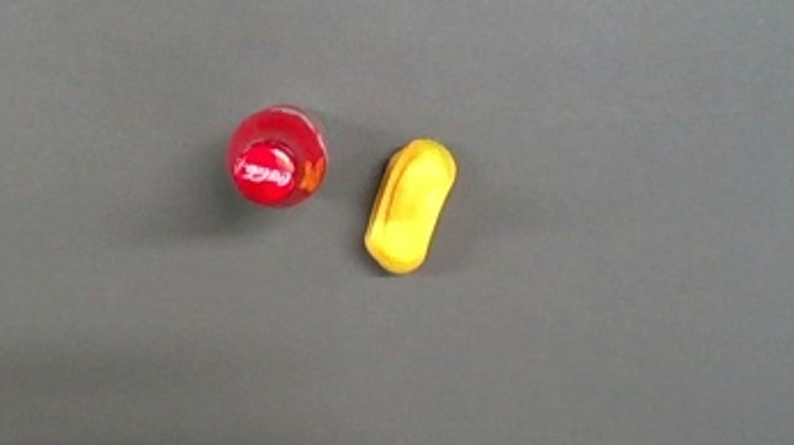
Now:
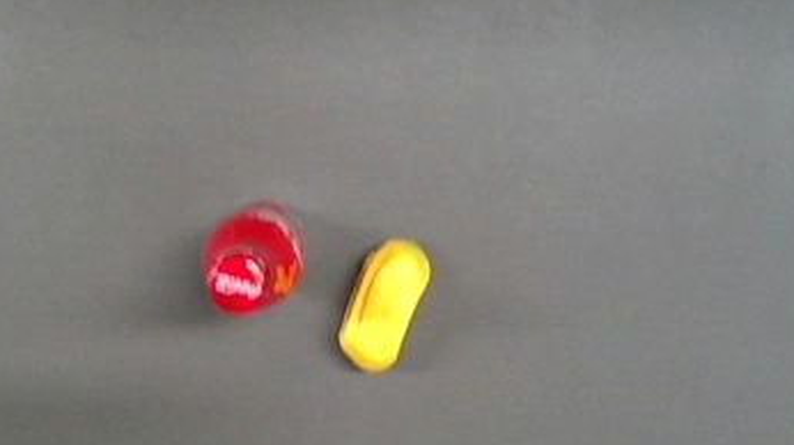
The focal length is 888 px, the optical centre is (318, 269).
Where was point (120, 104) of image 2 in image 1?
[133, 9]
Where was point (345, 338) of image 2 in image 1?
[371, 240]
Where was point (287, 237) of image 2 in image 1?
[312, 131]
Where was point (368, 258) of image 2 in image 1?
[392, 158]
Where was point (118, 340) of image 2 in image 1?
[141, 253]
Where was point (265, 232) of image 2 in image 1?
[289, 125]
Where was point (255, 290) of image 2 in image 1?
[285, 177]
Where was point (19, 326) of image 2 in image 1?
[41, 242]
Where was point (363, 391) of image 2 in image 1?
[390, 295]
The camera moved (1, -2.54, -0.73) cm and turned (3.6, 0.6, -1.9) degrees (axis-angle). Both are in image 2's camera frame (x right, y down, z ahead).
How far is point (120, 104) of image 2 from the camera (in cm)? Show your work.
Match in image 1: (133, 9)
Lens distortion: small
Corrected for the turn = (133, 9) rotated by (-3.6, -0.6, 1.9) degrees = (134, 62)
Disparity in y = 62 - 104 = -42 px
Pixels from centre = 62 - 269 = -207 px
Depth = (focal length * move down - pixels from centre * move ahead) / disparity = (888 * (-2.54) - (-207) * (-0.73)) / (-42) = (-2255.52 - 151.11) / (-42) = -2406.63 / (-42) = 57.3 cm
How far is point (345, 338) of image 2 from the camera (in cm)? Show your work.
Match in image 1: (371, 240)
Lens distortion: small
Corrected for the turn = (371, 240) rotated by (-3.6, -0.6, 1.9) degrees = (362, 297)
Disparity in y = 297 - 338 = -41 px
Pixels from centre = 297 - 269 = 28 px
Depth = (focal length * move down - pixels from centre * move ahead) / disparity = (888 * (-2.54) - 28 * (-0.73)) / (-41) = (-2255.52 - (-20.44)) / (-41) = -2235.08 / (-41) = 54.5 cm
